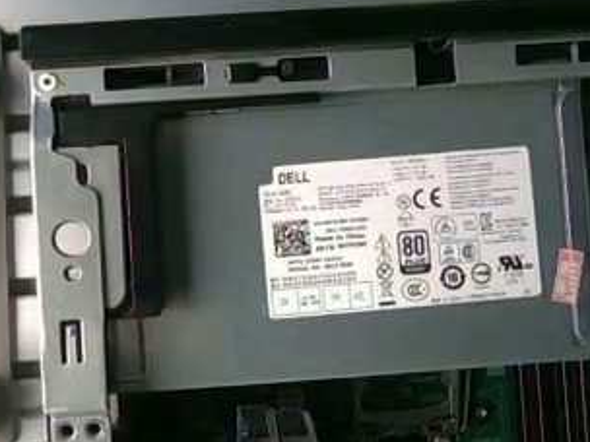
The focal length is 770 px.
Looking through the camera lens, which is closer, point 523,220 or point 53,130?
point 53,130

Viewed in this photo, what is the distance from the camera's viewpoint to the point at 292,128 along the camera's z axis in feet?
0.71

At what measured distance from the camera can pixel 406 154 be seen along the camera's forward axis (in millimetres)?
220

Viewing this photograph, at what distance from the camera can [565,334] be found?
0.746 feet

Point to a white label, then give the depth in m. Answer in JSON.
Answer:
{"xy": [408, 233], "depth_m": 0.221}

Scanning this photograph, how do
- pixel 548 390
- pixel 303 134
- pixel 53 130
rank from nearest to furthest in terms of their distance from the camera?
pixel 53 130 < pixel 303 134 < pixel 548 390

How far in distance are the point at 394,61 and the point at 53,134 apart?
0.09m

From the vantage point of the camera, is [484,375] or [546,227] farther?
[484,375]

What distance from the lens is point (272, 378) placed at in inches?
8.62

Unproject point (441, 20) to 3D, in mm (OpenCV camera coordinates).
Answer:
(39, -55, 208)

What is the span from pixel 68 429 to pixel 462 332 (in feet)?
0.36

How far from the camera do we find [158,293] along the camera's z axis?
8.18 inches

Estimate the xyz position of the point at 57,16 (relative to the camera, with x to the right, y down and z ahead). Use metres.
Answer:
(-0.116, -0.100, 0.359)

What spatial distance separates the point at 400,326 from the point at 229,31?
0.311 feet

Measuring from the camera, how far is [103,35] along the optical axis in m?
0.20

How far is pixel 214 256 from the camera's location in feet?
0.70

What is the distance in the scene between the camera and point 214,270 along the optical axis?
0.21m

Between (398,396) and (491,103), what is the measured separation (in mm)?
177
